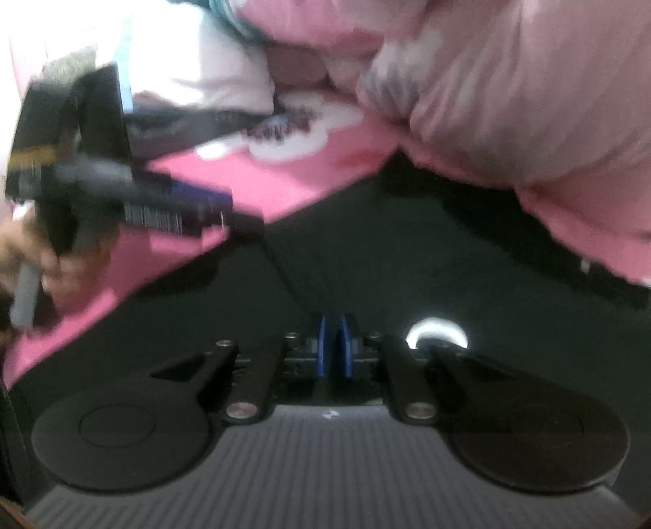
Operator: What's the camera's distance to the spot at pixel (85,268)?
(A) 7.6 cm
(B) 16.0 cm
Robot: B
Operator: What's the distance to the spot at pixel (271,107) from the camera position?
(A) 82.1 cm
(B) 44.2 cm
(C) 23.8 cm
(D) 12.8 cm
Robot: B
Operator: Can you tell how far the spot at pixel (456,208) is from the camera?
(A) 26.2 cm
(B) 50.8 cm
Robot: A
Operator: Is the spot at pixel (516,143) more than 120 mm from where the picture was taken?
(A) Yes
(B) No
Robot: A
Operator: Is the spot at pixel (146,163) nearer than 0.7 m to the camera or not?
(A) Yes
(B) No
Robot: A
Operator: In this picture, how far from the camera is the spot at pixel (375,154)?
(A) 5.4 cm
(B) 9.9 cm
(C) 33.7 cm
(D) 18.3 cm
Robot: C
